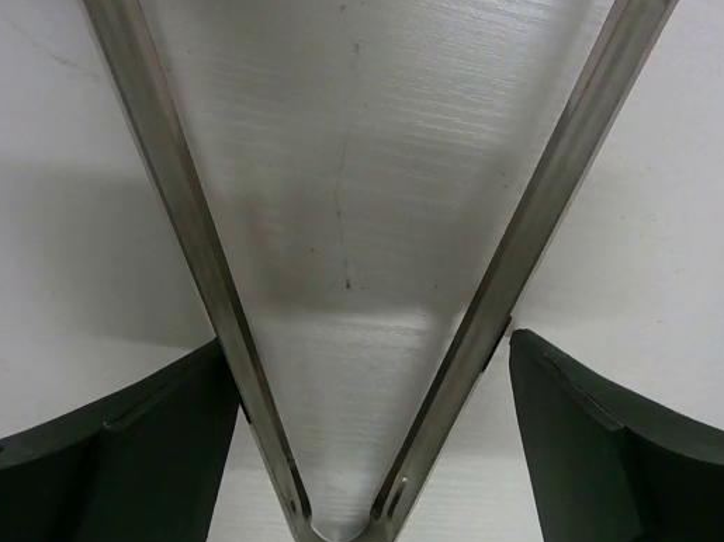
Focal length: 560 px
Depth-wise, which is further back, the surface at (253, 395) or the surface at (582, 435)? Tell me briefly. My answer is the surface at (253, 395).
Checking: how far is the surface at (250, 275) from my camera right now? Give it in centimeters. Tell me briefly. Estimated at 14.2 centimeters.
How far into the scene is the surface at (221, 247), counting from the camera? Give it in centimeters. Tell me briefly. Somewhere near 13.8 centimeters.
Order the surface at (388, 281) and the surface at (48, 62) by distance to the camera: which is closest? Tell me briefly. The surface at (48, 62), it seems.
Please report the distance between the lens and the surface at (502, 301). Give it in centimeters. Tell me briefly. It's about 14.6 centimeters away.
